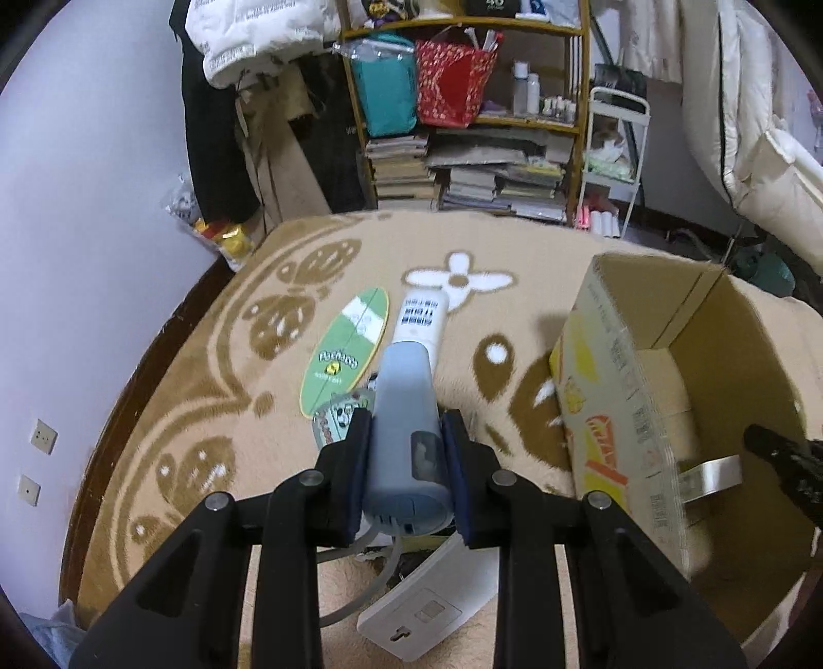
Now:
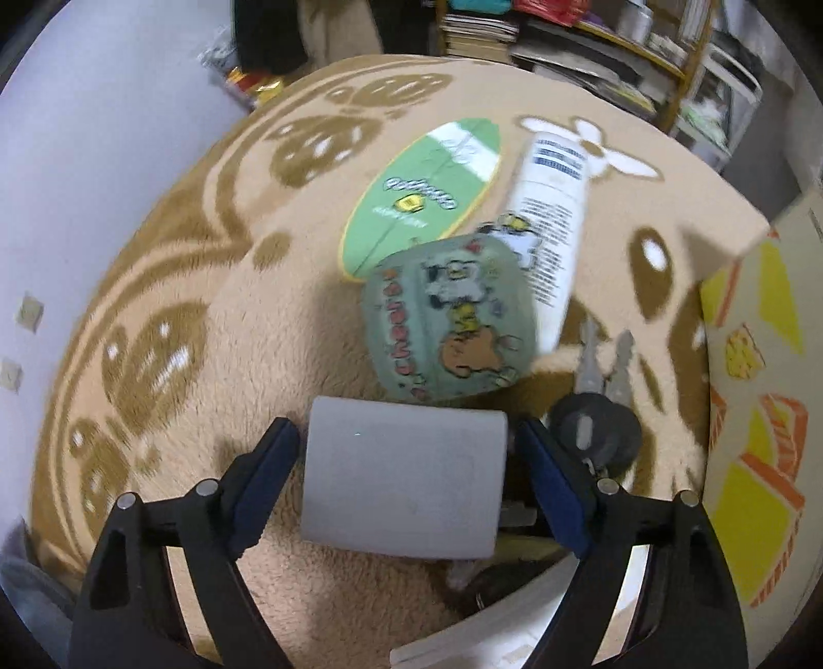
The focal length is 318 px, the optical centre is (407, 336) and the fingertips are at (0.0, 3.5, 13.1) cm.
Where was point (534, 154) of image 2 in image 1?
[403, 314]
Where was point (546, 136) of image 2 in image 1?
[414, 294]
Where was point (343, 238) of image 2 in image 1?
[301, 395]
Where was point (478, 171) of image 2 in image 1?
[370, 336]
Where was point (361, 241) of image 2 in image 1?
[310, 396]
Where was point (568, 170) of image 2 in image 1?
[422, 321]
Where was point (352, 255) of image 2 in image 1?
[306, 404]
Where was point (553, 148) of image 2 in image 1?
[415, 305]
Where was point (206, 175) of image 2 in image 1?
[206, 345]
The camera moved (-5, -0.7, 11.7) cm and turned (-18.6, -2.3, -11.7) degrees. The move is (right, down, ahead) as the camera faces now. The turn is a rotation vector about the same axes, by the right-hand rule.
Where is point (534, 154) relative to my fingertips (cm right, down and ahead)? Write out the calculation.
Match in image 1: (403, 314)
Lens distortion: too large to triangulate
Estimated depth ≈ 14.3 cm
Right of the camera ≈ 7.0 cm
Down from the camera ≈ -9.9 cm
Offset = (right, down, depth) - fingertips = (7.0, -9.9, 14.3) - (0.0, 3.5, 13.1) = (7.0, -13.4, 1.2) cm
Would the fingertips close on that exact spot? no
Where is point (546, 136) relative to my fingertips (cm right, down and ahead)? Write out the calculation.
Match in image 1: (414, 294)
Lens distortion: too large to triangulate
Estimated depth ≈ 14.7 cm
Right of the camera ≈ 8.2 cm
Down from the camera ≈ -11.7 cm
Offset = (right, down, depth) - fingertips = (8.2, -11.7, 14.7) - (0.0, 3.5, 13.1) = (8.2, -15.2, 1.6) cm
Would the fingertips close on that exact spot? no
